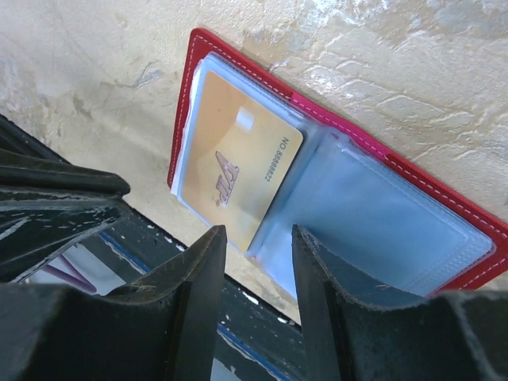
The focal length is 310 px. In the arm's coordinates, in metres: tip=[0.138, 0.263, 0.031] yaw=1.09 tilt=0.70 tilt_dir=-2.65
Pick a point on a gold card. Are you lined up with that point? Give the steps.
Gold card: at (244, 147)
Where the gripper would land, going straight down: (270, 222)
Gap right in the picture ≈ -0.014 m
Gap up in the picture ≈ 0.038 m
Picture right, in the arm's axes = (cos(yaw), sin(yaw)) = (cos(1.09), sin(1.09)) = (0.462, 0.887)
Picture up, in the arm's axes = (-sin(yaw), cos(yaw)) = (-0.887, 0.462)
Move = gap right * picture right + gap up * picture up = -0.014 * (0.462, 0.887) + 0.038 * (-0.887, 0.462) = (-0.040, 0.005) m
New position = tip + move = (0.138, 0.263) + (-0.040, 0.005) = (0.098, 0.268) m
Distance to move = sqrt((-0.040)^2 + 0.005^2) = 0.040 m
Lined up (within 0.02 m)? 0.040 >= 0.02, so no
